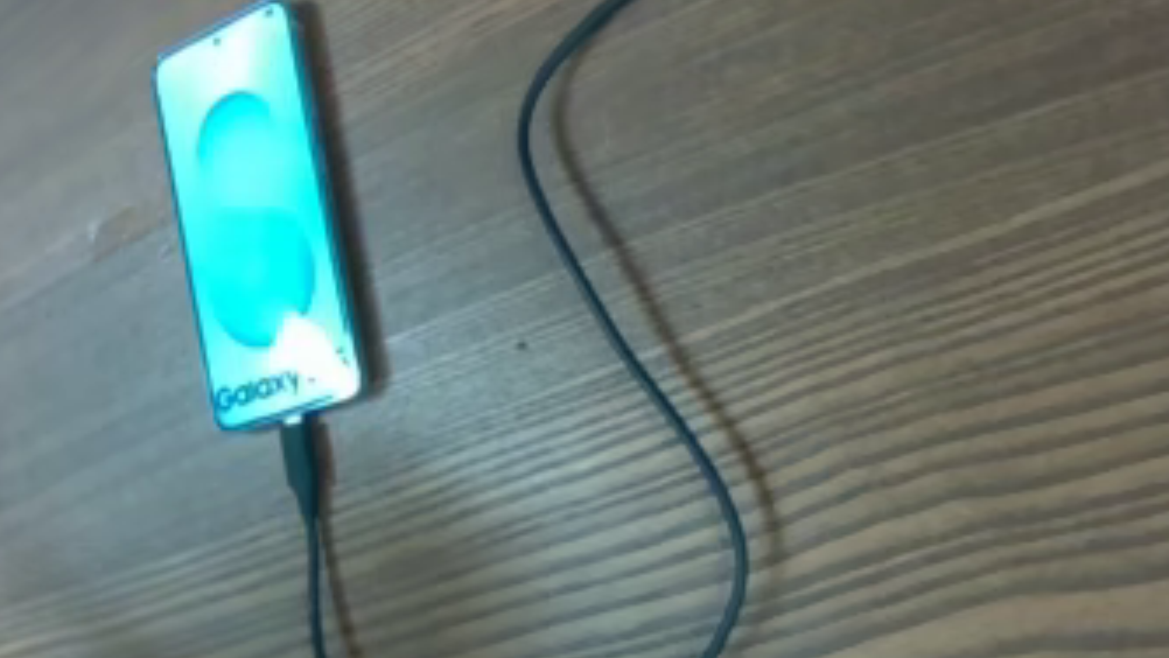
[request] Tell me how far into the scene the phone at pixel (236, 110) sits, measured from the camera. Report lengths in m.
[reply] 0.412 metres
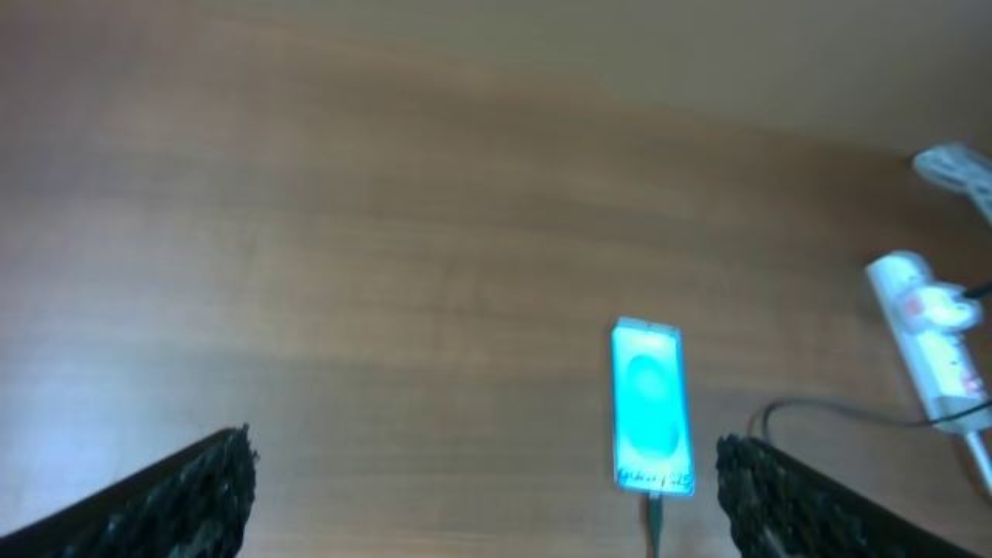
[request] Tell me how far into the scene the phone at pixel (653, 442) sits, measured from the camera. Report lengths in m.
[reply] 0.429 metres
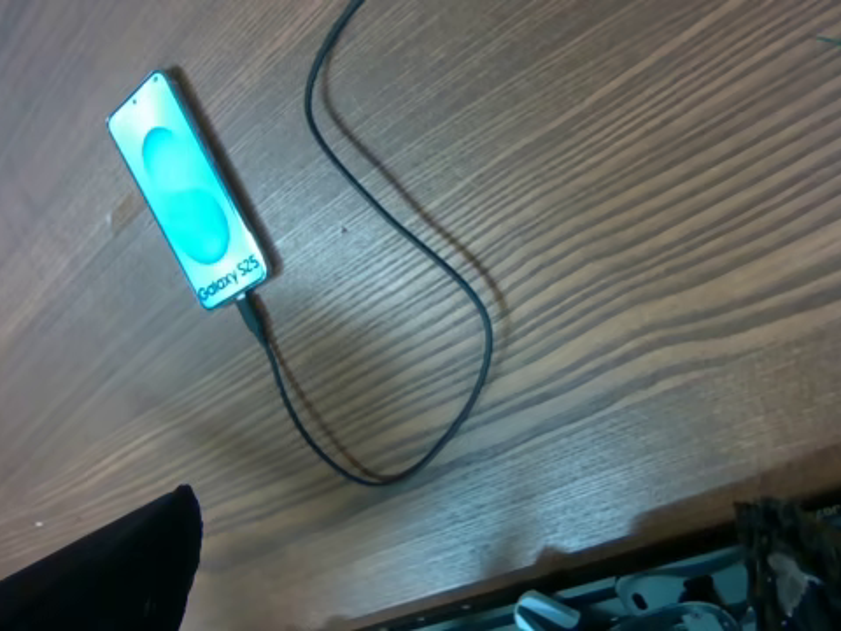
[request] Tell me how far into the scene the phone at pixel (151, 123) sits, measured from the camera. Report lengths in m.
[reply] 0.366 metres
